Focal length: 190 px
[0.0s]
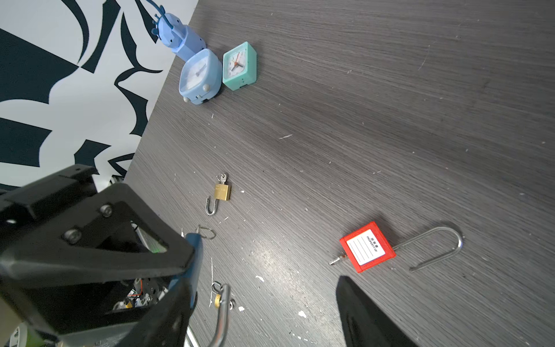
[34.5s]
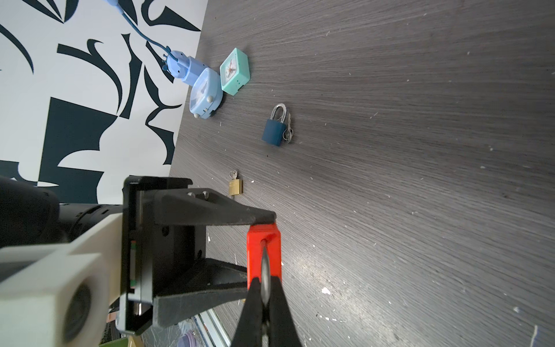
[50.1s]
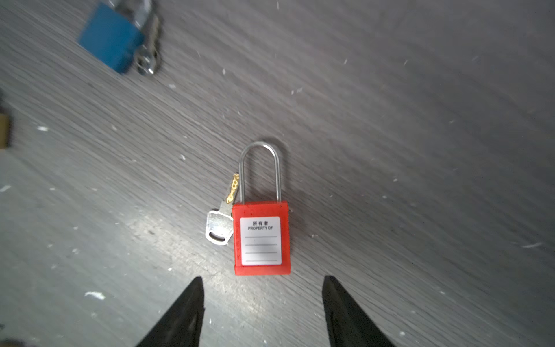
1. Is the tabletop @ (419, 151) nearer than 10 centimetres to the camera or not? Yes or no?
No.
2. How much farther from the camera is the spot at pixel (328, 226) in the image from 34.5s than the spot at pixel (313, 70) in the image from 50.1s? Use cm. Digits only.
9.3
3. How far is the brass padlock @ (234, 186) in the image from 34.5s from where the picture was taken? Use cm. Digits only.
37.3
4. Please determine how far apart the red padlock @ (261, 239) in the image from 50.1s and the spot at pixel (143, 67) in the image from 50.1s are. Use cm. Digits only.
15.3
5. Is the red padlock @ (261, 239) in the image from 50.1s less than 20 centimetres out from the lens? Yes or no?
Yes.
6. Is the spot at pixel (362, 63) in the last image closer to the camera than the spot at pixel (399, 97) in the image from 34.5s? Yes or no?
Yes.
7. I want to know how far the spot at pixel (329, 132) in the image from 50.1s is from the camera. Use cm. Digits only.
14.9
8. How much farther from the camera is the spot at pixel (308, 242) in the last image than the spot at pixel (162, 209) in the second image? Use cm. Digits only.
2.2
